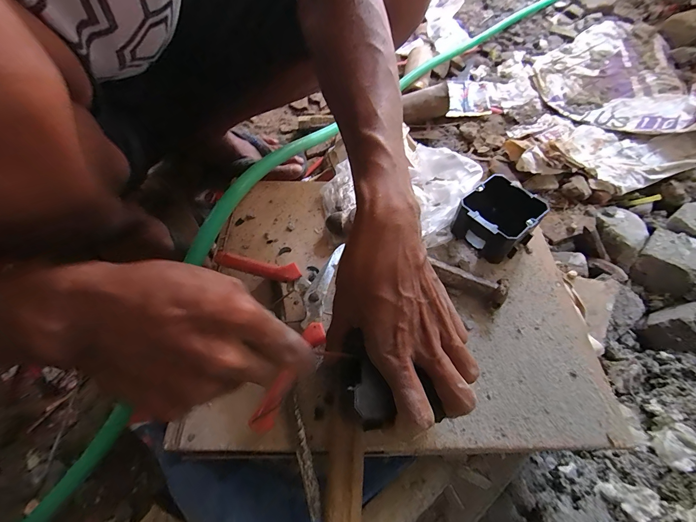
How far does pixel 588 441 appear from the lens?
0.789 feet

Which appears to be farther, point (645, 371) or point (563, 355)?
point (645, 371)

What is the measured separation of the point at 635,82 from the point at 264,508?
1001 mm

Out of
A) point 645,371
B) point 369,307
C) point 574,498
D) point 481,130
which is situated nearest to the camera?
point 369,307

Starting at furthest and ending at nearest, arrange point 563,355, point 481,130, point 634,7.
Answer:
point 634,7
point 481,130
point 563,355

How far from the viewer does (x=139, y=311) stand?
0.539 ft

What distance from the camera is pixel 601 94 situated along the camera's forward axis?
0.684 m

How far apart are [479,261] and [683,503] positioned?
0.802 feet

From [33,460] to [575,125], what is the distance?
99.4 centimetres

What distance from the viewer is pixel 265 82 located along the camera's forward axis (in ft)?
1.752

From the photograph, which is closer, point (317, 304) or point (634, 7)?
point (317, 304)

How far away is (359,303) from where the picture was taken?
0.715ft

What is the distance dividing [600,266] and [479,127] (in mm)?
353

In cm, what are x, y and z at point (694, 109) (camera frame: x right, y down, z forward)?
(59.7, -26.2, 55.1)

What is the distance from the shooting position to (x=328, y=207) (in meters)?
0.376

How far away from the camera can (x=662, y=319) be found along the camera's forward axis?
0.426 meters

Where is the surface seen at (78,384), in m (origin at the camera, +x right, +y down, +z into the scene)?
(-0.341, 0.157, 0.404)

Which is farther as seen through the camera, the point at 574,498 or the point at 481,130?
the point at 481,130

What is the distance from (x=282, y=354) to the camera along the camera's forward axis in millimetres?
197

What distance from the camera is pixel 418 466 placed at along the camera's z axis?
318 millimetres

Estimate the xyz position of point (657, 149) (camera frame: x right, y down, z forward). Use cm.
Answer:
(55.2, -19.8, 57.0)

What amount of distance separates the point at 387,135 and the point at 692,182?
0.633 metres

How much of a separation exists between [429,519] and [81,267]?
1.152 feet
